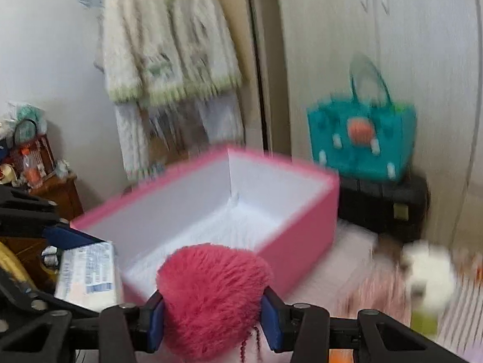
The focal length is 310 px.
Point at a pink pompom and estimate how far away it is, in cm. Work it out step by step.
Pixel: (210, 288)
Endpoints: (209, 244), (223, 352)
Size in pixels = sqrt((223 - 209)**2 + (352 - 244)**2) = 109 px
Physical size ~ 4.9 cm
Distance = focal length * physical size / size in pixels = 310 * 4.9 / 109 = 13.9 cm
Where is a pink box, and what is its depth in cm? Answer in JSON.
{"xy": [273, 206], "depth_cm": 48.8}
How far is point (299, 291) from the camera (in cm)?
37.5
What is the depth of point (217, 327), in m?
0.123
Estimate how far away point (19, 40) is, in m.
1.123
